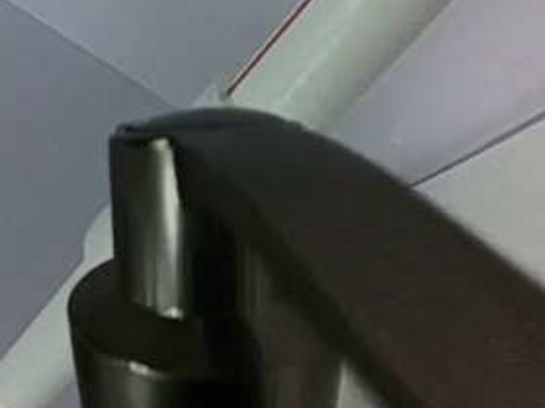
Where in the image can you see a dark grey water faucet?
(196, 350)

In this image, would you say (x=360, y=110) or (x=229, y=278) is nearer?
(x=229, y=278)

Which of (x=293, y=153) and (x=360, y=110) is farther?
(x=360, y=110)

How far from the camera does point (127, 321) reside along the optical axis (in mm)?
64

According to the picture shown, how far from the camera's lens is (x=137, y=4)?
2.178 ft

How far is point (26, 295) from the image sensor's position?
59.8cm

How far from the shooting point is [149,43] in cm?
70.8

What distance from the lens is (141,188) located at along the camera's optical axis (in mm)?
62

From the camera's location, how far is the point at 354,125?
75.1cm

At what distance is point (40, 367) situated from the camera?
0.217 metres

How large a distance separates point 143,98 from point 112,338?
0.723 metres

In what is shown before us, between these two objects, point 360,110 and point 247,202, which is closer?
point 247,202

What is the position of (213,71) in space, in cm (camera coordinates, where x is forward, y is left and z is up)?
(72.4, 6.4, 14.5)

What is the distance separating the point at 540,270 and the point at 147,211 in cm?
55.9

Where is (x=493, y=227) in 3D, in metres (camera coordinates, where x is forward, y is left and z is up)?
(0.637, -0.216, -0.025)

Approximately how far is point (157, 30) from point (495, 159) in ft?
1.257

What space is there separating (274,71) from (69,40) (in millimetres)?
637

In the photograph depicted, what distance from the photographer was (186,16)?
66.4cm
